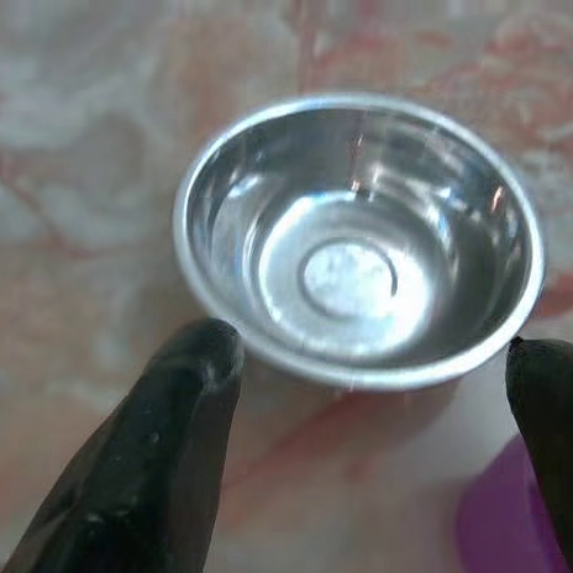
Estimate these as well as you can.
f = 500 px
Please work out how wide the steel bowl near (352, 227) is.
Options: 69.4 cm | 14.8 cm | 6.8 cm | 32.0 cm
14.8 cm
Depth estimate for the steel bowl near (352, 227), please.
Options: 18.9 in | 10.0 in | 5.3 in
10.0 in
